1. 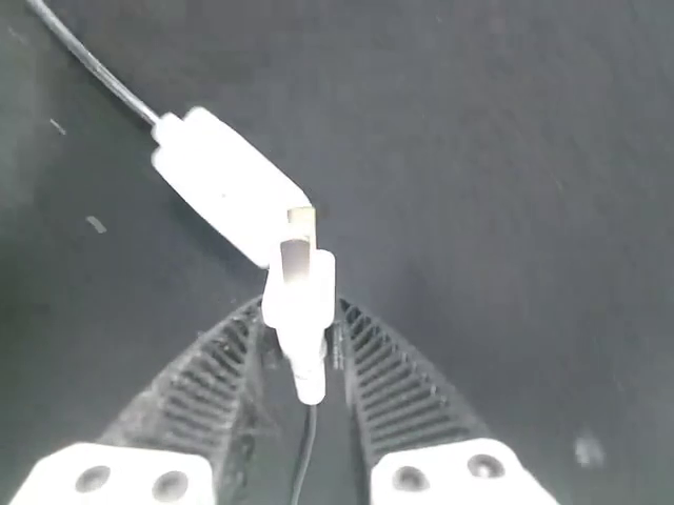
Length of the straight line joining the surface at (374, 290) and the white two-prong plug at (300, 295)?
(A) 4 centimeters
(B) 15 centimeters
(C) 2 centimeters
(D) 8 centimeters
(D) 8 centimeters
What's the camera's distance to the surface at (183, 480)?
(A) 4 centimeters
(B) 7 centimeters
(B) 7 centimeters
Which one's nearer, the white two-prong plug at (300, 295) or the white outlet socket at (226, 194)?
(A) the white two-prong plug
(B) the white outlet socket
(A) the white two-prong plug
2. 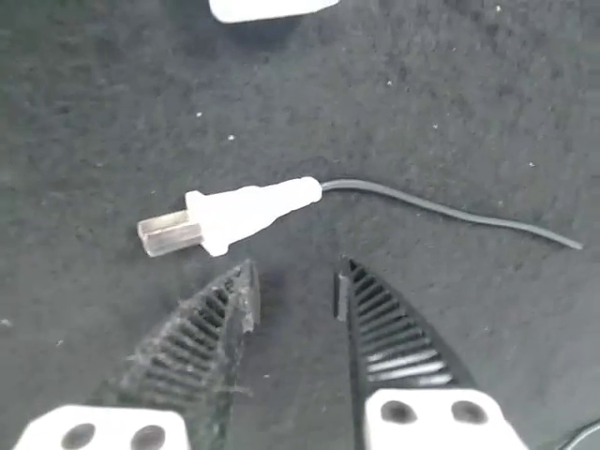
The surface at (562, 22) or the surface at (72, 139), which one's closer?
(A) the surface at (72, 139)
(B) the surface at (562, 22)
(A) the surface at (72, 139)
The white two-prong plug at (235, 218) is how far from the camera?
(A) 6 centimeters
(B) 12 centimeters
(B) 12 centimeters
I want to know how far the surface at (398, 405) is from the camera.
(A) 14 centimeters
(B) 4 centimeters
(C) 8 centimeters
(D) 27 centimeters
(C) 8 centimeters
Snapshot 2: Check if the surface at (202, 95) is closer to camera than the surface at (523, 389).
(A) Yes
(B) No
(A) Yes
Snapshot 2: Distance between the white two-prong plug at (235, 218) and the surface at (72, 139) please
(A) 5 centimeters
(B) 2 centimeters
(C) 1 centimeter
(A) 5 centimeters
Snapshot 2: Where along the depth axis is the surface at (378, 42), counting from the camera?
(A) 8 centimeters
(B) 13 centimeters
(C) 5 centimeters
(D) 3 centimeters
(B) 13 centimeters
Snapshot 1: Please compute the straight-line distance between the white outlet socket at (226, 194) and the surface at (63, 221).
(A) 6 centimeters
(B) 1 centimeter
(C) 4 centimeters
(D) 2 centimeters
(A) 6 centimeters
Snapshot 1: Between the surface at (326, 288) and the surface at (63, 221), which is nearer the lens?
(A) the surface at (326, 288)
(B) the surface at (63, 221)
(A) the surface at (326, 288)
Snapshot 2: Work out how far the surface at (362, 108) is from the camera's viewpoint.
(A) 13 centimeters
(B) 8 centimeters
(A) 13 centimeters
